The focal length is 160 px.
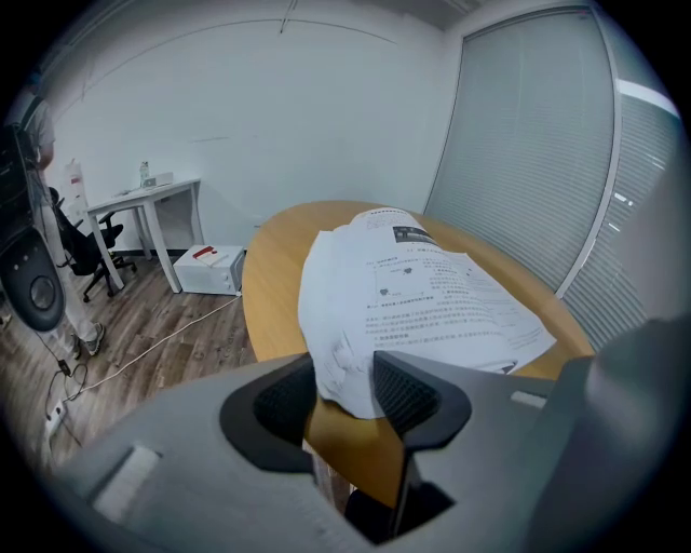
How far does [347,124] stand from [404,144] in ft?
1.743

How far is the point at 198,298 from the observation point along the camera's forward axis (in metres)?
1.016

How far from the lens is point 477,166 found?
75.4 cm

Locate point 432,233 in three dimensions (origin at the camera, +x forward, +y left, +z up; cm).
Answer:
(50.2, -29.3, 13.7)

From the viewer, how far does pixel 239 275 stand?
1152 millimetres

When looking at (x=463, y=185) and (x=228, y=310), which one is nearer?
(x=463, y=185)

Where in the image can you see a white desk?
[141,200]

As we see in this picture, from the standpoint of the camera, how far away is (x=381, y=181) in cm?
136.2

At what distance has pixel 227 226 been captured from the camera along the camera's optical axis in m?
1.309

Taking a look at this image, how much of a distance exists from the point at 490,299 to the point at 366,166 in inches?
57.23

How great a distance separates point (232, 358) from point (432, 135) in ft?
7.162

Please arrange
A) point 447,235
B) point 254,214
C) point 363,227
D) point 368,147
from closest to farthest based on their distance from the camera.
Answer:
point 363,227, point 447,235, point 368,147, point 254,214

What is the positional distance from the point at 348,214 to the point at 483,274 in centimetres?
38.0

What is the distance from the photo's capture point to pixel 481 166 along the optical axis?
2.400 feet

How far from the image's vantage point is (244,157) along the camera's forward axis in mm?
1022

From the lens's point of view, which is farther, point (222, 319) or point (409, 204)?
point (409, 204)

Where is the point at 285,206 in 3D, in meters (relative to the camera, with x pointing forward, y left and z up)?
(1.350, 0.532, 0.607)

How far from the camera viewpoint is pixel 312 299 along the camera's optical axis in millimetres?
157
